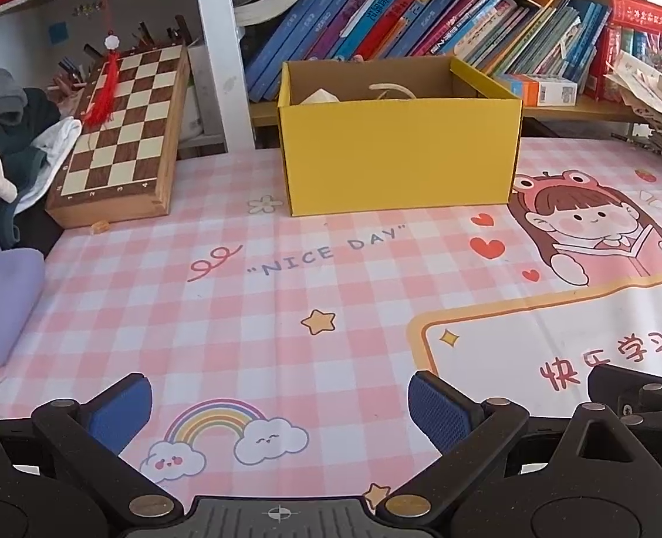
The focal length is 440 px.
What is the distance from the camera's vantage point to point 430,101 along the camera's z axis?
373 millimetres

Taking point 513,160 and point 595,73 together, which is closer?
point 513,160

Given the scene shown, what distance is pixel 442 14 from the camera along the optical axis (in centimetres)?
56.7

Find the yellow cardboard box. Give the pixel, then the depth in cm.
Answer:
(398, 154), 40.6 cm

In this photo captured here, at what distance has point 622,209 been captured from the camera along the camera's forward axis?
1.439 ft

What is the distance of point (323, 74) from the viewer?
1.796ft

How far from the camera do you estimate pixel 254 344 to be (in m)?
0.312

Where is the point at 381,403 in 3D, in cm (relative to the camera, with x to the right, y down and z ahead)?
(3.3, 8.5, 26.8)

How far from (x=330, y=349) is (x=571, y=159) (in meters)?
0.469

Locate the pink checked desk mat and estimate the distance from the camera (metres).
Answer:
(222, 289), 0.362 metres

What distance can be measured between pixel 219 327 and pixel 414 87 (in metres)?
0.429

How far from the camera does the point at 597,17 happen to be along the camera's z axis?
571 millimetres

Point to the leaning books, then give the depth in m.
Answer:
(398, 19), 0.571 m

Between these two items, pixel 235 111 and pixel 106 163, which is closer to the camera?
pixel 106 163

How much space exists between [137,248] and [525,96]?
584 millimetres

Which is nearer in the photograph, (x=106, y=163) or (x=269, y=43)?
(x=106, y=163)

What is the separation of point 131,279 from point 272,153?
0.281 meters

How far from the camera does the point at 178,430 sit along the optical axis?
10.03 inches

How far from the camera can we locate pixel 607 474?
0.202ft

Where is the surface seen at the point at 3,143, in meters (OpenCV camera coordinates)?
(-0.388, -0.154, 0.402)
